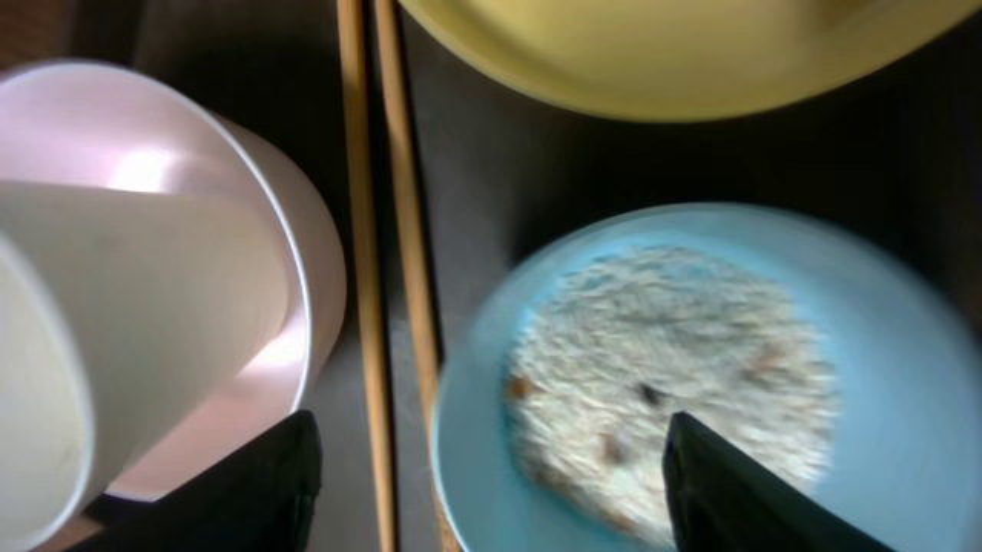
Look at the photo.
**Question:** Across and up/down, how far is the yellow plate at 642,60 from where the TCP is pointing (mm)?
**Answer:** 43 mm right, 68 mm up

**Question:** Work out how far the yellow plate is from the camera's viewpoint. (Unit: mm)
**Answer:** 139 mm

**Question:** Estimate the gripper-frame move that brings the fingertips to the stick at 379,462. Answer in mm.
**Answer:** 40 mm left, 69 mm down, 66 mm forward

